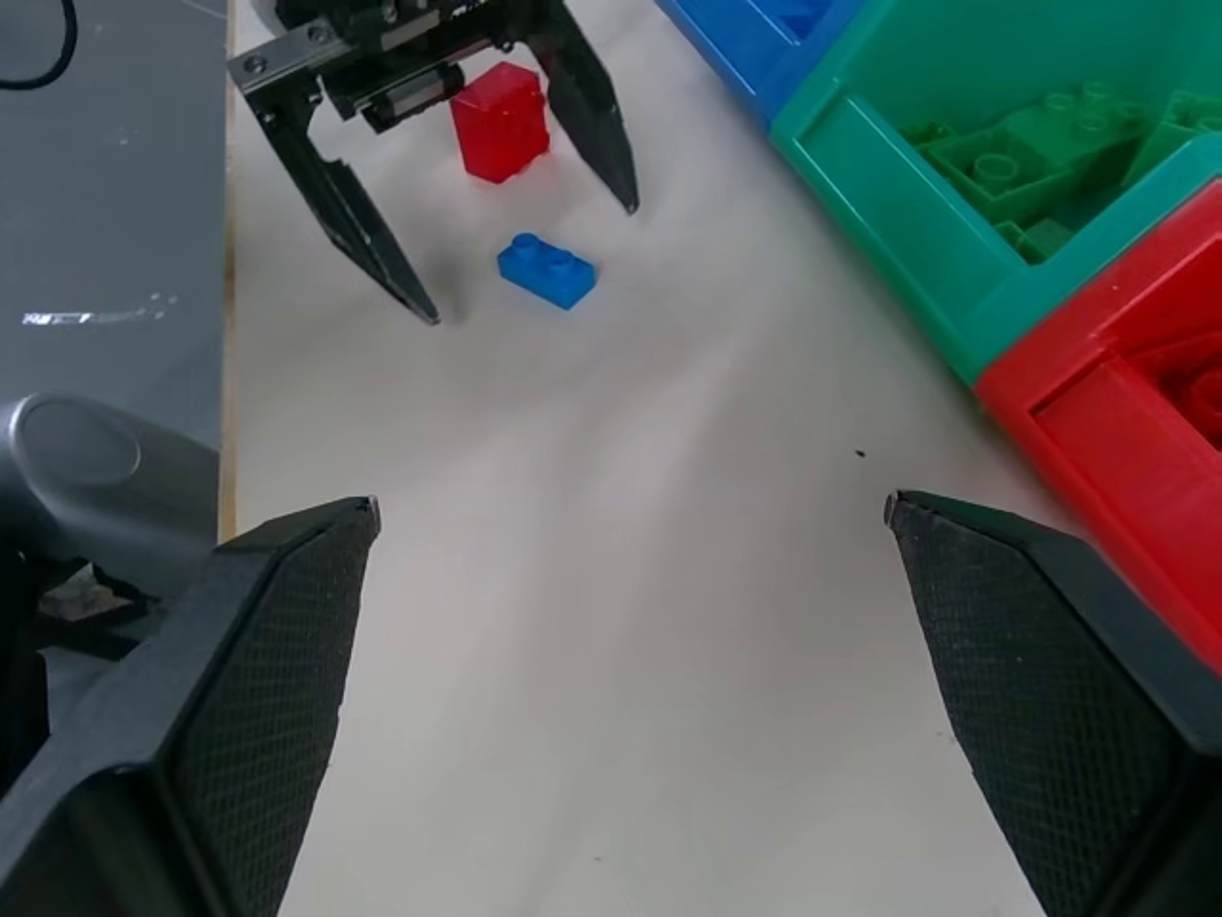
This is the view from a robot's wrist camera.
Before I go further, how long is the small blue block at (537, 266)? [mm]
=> 31 mm.
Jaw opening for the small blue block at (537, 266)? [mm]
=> 17 mm.
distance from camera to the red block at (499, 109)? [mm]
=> 276 mm.
